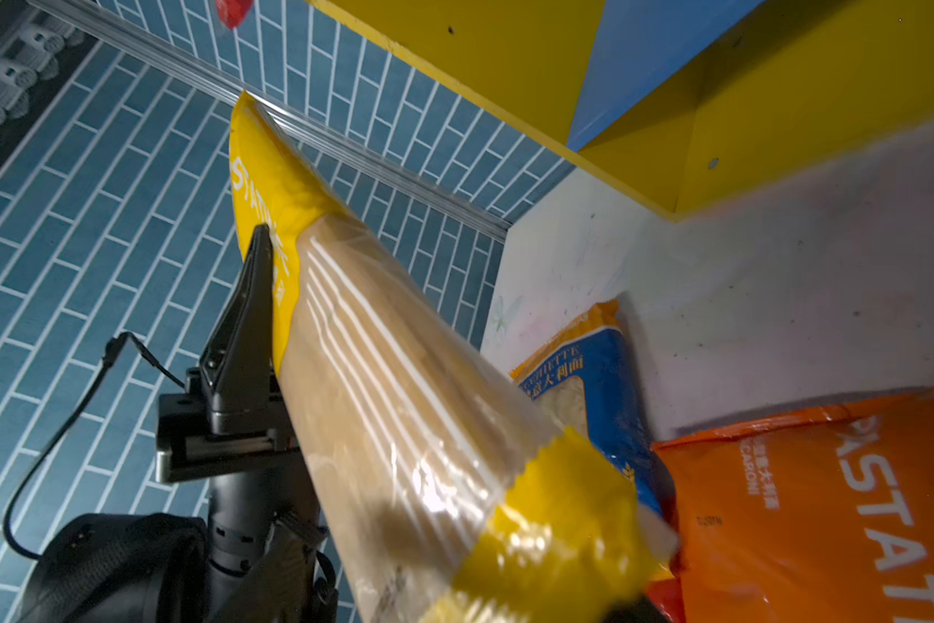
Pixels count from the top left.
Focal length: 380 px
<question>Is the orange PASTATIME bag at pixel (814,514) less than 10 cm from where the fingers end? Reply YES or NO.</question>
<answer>NO</answer>
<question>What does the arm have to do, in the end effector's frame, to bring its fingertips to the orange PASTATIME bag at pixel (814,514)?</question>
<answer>right: 18.8 cm, then down: 6.4 cm, then forward: 6.1 cm</answer>
